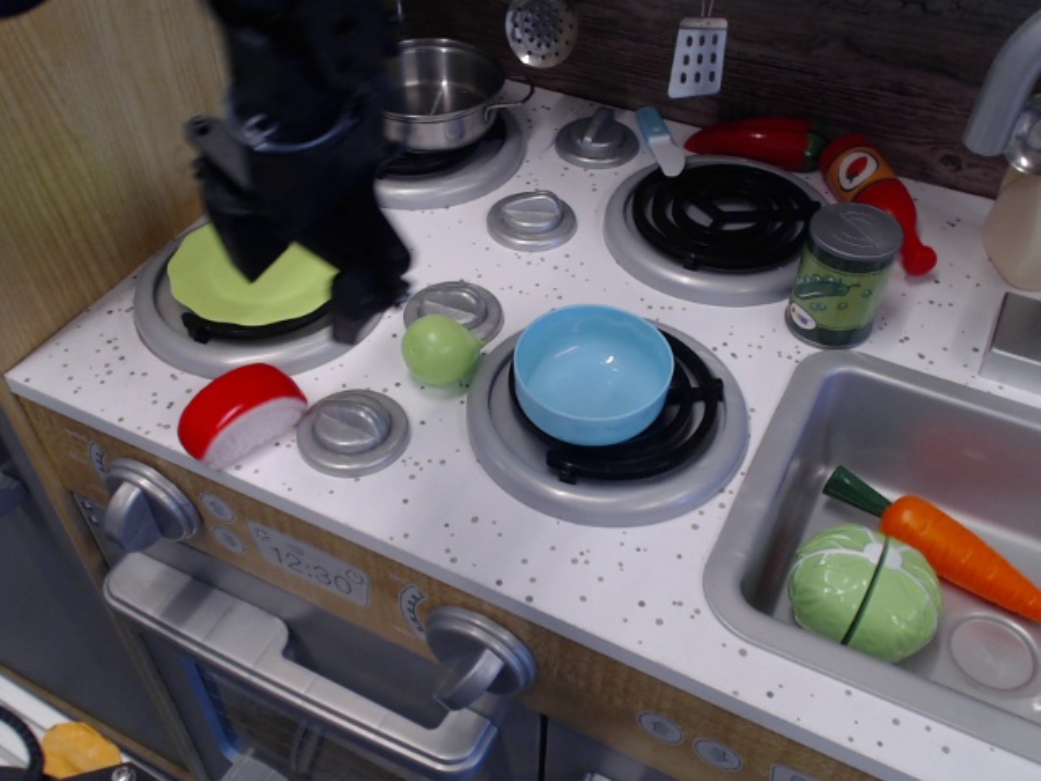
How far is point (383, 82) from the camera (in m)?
0.341
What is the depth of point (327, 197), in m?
0.355
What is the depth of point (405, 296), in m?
0.375
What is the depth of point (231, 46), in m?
0.299
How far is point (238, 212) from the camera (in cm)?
38.3
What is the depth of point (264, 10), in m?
0.294
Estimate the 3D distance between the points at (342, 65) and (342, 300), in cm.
10.1
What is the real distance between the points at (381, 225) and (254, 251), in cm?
8.3
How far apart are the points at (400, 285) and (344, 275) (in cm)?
2.1
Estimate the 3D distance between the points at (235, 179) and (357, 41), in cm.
10.5
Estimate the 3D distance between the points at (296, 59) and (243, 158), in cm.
8.6
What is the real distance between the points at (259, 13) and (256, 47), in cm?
1.0
